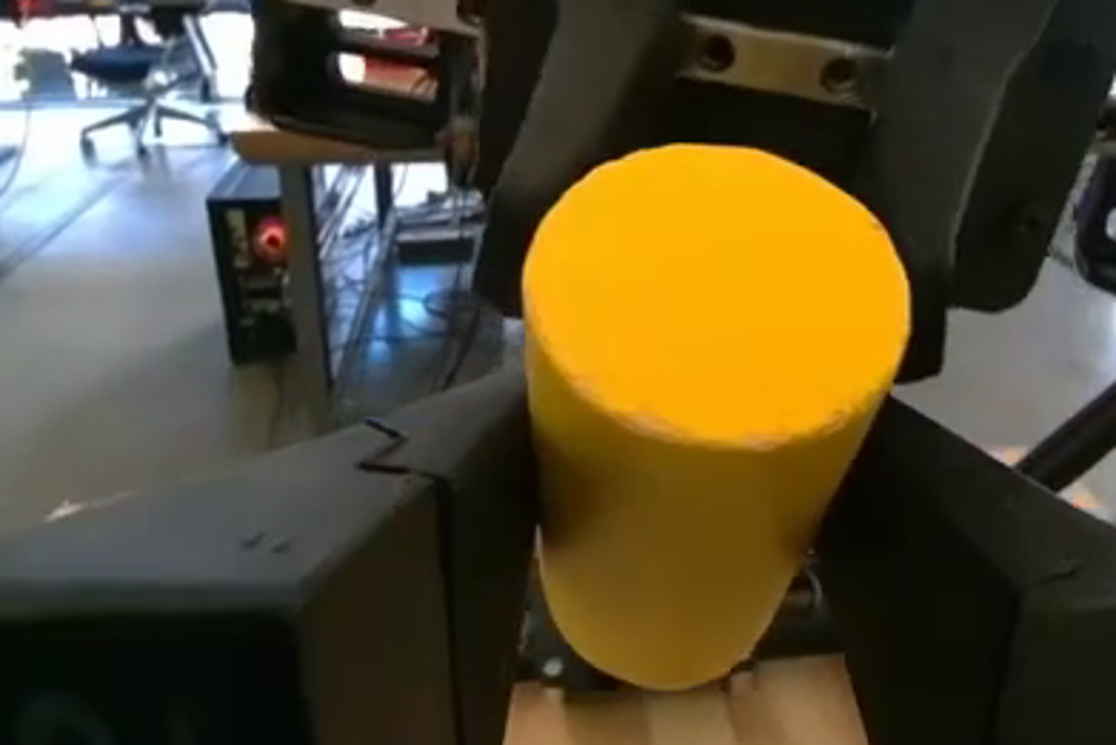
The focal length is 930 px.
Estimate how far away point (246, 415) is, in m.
2.338
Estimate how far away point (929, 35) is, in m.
0.122
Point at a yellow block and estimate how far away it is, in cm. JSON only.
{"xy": [714, 286], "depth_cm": 7.9}
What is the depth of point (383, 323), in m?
2.663
